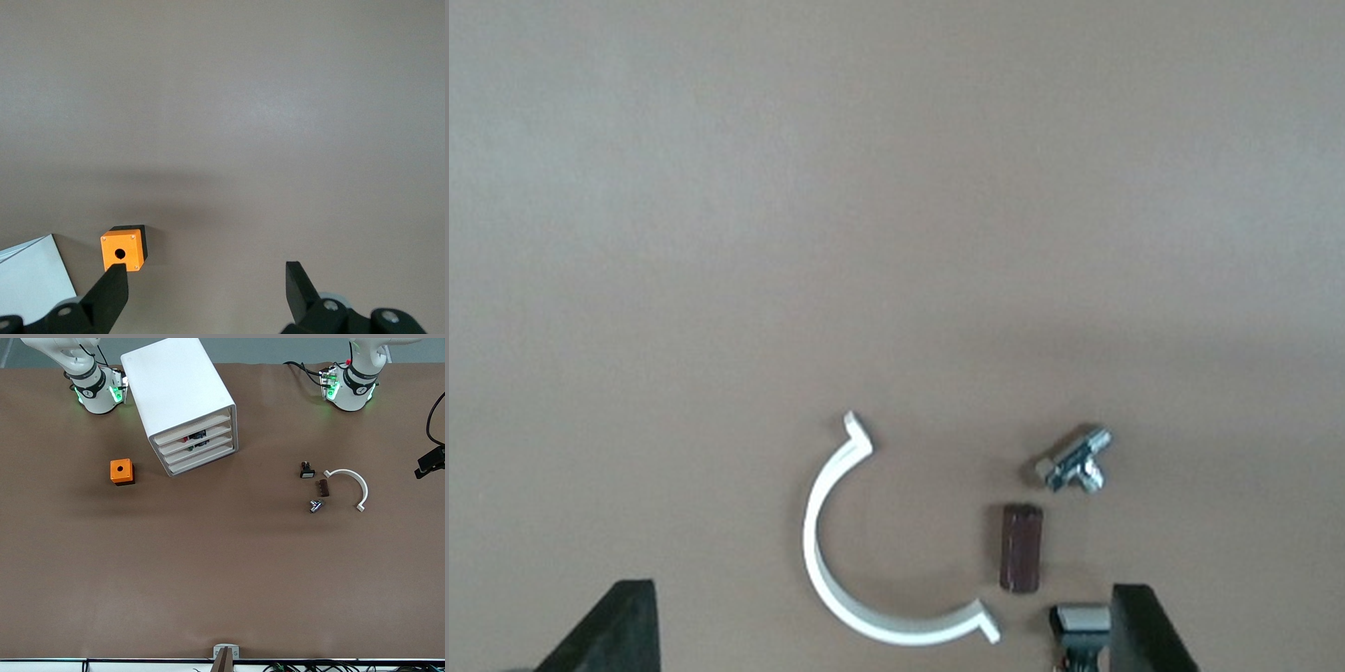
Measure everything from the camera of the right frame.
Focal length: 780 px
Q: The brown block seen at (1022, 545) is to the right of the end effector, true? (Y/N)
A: Y.
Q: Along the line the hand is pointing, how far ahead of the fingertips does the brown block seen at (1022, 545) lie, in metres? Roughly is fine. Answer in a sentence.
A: To be level with the brown block seen at (1022, 545), the gripper must still advance 0.40 m.
